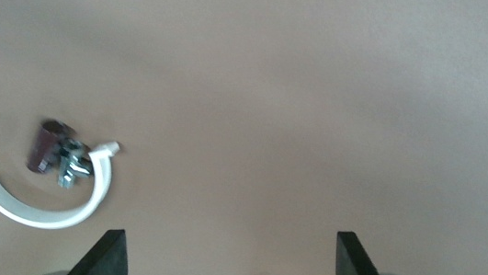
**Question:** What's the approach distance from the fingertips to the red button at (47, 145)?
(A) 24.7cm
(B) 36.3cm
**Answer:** (A) 24.7cm

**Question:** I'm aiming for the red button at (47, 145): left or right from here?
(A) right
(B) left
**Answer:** (B) left

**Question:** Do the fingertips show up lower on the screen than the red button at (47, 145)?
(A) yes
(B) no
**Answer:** (A) yes

